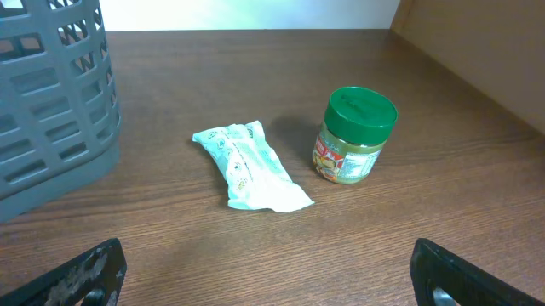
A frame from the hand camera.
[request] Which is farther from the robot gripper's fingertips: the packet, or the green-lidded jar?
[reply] The green-lidded jar
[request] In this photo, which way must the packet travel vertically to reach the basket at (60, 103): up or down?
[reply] Up
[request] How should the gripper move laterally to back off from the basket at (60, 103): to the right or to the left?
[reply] Right
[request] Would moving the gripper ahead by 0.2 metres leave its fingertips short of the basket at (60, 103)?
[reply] No
